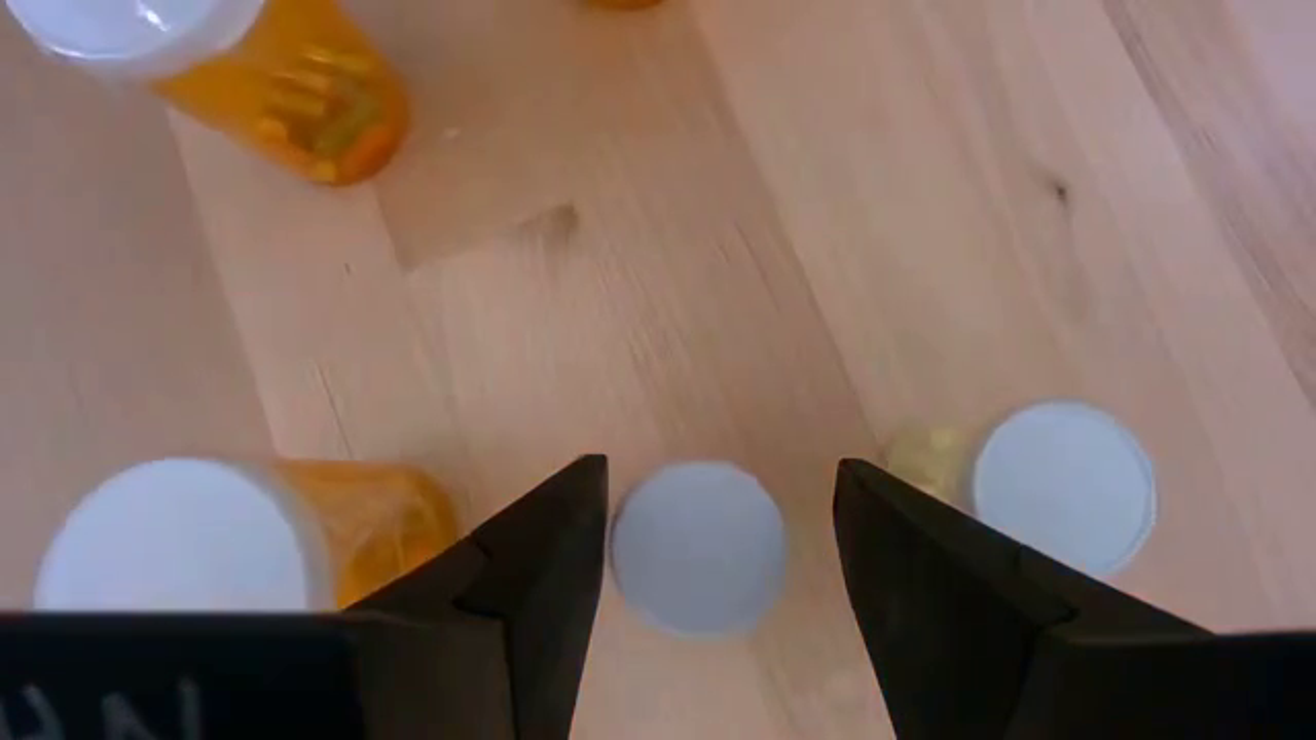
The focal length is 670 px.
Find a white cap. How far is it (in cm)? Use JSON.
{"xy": [190, 537], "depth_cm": 10.2}
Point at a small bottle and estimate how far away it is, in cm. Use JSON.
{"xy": [262, 64], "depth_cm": 13.4}
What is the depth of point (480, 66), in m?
0.179
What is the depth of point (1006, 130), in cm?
16.2
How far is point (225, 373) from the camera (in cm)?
17.6
